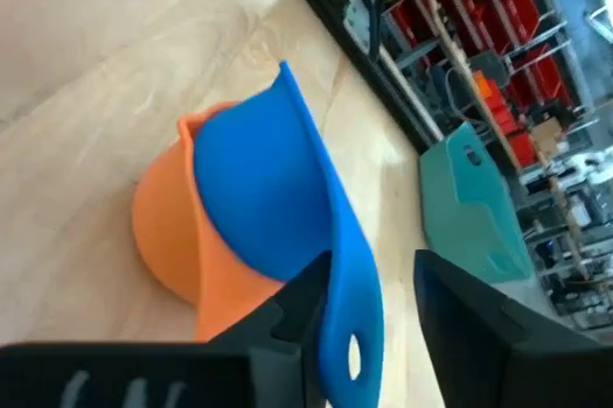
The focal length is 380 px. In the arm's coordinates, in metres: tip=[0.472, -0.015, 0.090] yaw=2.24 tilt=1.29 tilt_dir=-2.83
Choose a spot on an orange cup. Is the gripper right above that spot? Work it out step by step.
Orange cup: pixel (238, 287)
Where the gripper would land: (183, 347)
Offset right in the image ≈ -0.016 m (measured in the arm's xy plane; from this camera angle, the point appears right of the landing spot)
Offset up in the image ≈ 0.000 m
Image right, in the arm's axes = (cos(yaw), sin(yaw)) = (cos(2.24), sin(2.24)) = (-0.620, 0.784)
Image up, in the arm's axes = (-sin(yaw), cos(yaw)) = (-0.784, -0.620)
Move = offset right × image right + offset up × image up = -0.016 × (-0.620, 0.784) + 0.000 × (-0.784, -0.620) = (0.010, -0.013) m
New position = tip + move = (0.472, -0.015) + (0.010, -0.013) = (0.482, -0.028) m
Length of the move = √(0.010² + (-0.013)²) = 0.016 m
Lined up (within 0.02 m)? 0.016 < 0.02, so yes
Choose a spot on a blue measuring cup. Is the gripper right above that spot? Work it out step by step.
Blue measuring cup: pixel (274, 203)
Where the gripper would land: (183, 347)
Offset right in the image ≈ -0.027 m (measured in the arm's xy plane; from this camera angle, the point appears right of the landing spot)
Offset up in the image ≈ 0.015 m
Image right, in the arm's axes = (cos(yaw), sin(yaw)) = (cos(2.24), sin(2.24)) = (-0.620, 0.784)
Image up, in the arm's axes = (-sin(yaw), cos(yaw)) = (-0.784, -0.620)
Move = offset right × image right + offset up × image up = -0.027 × (-0.620, 0.784) + 0.015 × (-0.784, -0.620) = (0.005, -0.030) m
New position = tip + move = (0.472, -0.015) + (0.005, -0.030) = (0.477, -0.045) m
Length of the move = √(0.005² + (-0.030)²) = 0.030 m
Lined up (within 0.02 m)? 0.030 ≥ 0.02, so no
